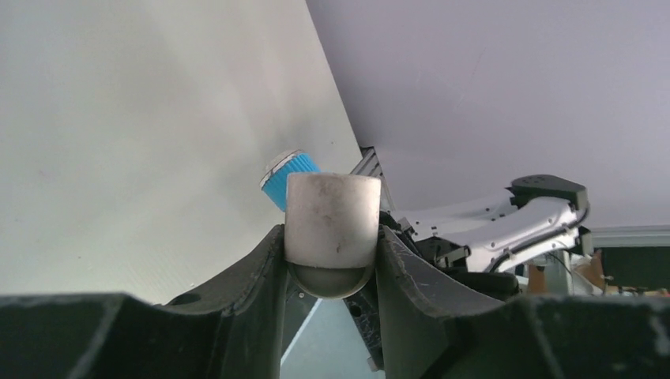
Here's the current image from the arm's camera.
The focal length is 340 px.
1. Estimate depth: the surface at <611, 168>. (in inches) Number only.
26.8
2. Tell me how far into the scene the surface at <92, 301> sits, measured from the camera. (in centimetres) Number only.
3.4
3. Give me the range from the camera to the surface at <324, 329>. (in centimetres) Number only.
62.8
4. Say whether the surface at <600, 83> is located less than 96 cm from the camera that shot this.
yes
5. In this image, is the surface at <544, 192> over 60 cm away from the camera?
no
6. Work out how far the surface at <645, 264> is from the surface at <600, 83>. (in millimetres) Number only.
488
